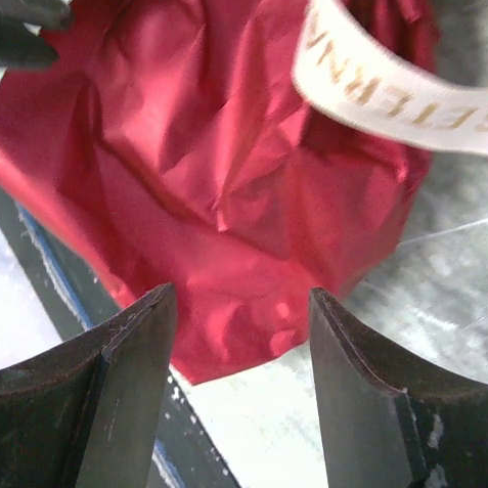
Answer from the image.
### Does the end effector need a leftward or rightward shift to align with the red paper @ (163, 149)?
Pretty sure it's left.

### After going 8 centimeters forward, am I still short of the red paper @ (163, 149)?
no

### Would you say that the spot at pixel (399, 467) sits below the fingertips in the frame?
Yes.

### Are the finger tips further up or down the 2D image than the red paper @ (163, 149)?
The finger tips are further down in the 2D image.

